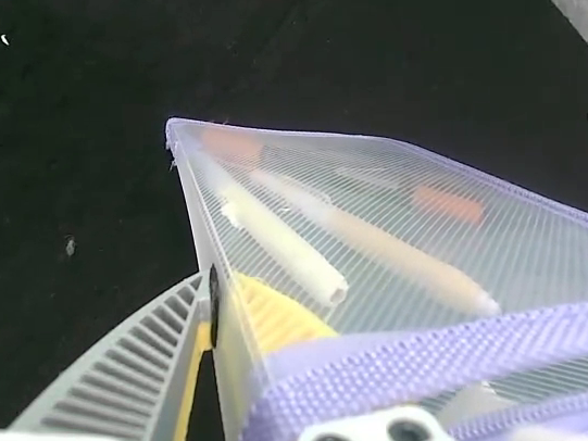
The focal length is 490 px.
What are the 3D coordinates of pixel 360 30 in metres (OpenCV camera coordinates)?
(0.049, -0.140, 0.361)

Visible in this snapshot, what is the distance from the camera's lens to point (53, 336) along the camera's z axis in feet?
0.91

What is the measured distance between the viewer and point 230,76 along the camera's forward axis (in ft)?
1.07

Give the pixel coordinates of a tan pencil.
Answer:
[390, 256]

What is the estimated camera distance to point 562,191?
398 mm

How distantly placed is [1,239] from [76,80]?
103mm

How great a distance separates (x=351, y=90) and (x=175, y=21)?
0.426 ft

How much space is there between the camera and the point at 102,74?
30.1cm

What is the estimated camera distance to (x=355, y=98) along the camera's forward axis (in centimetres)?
35.3

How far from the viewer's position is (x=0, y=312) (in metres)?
0.27

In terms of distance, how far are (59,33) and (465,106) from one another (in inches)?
11.37

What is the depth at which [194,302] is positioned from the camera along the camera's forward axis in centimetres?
12.1

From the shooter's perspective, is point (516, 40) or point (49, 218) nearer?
point (49, 218)

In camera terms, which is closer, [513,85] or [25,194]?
[25,194]

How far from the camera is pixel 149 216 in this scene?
0.30m

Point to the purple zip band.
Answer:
(422,354)

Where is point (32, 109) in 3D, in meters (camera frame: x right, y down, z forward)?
(-0.154, -0.066, 0.285)

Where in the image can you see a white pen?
(283, 252)

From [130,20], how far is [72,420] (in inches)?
11.31
